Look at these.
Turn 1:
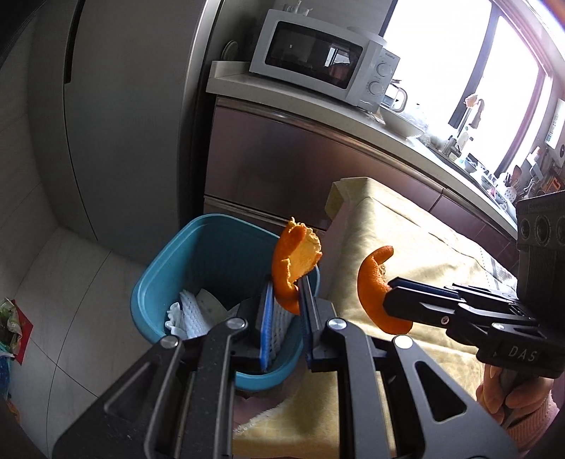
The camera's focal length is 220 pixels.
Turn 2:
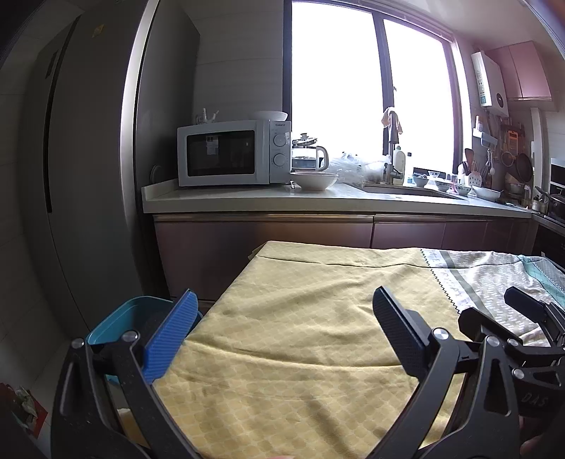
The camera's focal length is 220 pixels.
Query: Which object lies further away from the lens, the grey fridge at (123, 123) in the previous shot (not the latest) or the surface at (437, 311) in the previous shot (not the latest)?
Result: The grey fridge at (123, 123) in the previous shot (not the latest).
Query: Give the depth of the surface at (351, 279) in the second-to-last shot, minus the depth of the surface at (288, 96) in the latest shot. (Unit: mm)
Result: -901 millimeters.
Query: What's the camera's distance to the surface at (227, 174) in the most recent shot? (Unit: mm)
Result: 779 millimeters.
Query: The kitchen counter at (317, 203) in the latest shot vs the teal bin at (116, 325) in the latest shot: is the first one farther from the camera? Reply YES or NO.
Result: YES.
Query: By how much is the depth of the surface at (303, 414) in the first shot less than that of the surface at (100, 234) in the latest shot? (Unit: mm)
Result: 402 millimeters.
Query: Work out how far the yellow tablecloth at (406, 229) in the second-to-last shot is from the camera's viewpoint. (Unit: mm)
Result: 323 millimeters.
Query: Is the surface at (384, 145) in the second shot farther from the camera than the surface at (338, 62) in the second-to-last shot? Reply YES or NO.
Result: YES.
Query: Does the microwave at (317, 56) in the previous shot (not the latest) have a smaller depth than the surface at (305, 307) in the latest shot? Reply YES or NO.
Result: NO.
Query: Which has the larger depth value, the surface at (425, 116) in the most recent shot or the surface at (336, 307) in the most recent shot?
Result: The surface at (425, 116) in the most recent shot.
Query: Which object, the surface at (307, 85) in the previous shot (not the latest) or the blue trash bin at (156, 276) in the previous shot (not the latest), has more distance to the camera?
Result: The surface at (307, 85) in the previous shot (not the latest).
